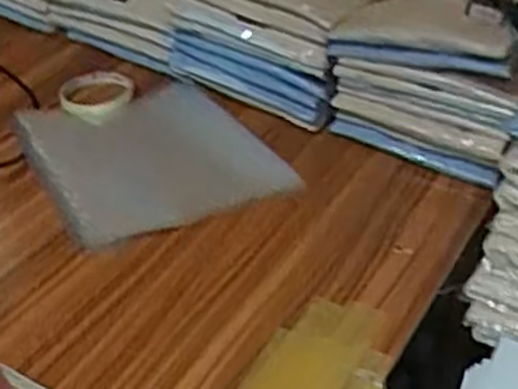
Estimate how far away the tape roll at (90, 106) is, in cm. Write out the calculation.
Endpoints: (63, 110), (129, 77)
Real size ≈ 9.1 cm
Size in the image = √((129 − 63)² + (110 − 77)²) = 74 px
Focal length ≈ 840 px
Distance = focal length × real size / size in the image = 840 × 9.1 / 74 = 103.3 cm
